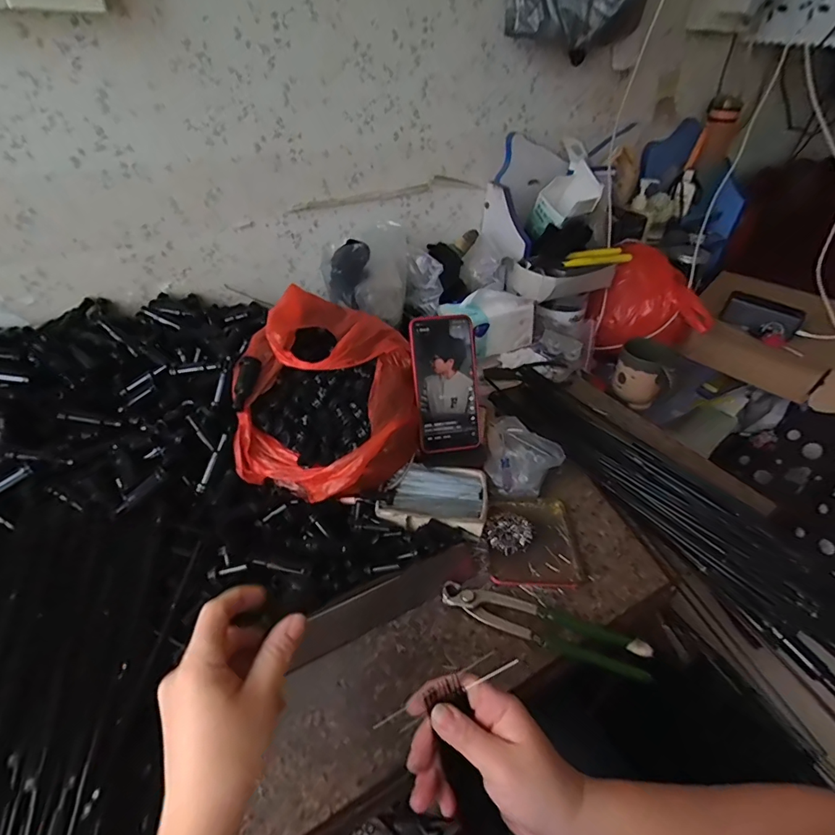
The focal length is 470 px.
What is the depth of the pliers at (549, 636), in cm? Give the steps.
Edge pixels: (442, 591), (650, 674)
Actual span across the line of sight ≈ 22.0 cm
Span in pixels = sqrt((650 - 442)^2 + (674 - 591)^2) = 224 px
Depth = focal length * actual span / span in pixels = 470 * 22.0 / 224 = 46.2 cm
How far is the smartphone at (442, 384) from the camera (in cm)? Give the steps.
Edge pixels: (439, 316), (453, 452)
Actual span across the line of sight ≈ 16.7 cm
Span in pixels = sqrt((453 - 439)^2 + (452 - 316)^2) = 137 px
Depth = focal length * actual span / span in pixels = 470 * 16.7 / 137 = 57.3 cm
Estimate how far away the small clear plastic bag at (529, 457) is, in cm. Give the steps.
Edge pixels: (513, 416), (513, 498)
Actual span across the line of sight ≈ 10.8 cm
Span in pixels = 498 - 416 = 82 px
Depth = focal length * actual span / span in pixels = 470 * 10.8 / 82 = 61.9 cm
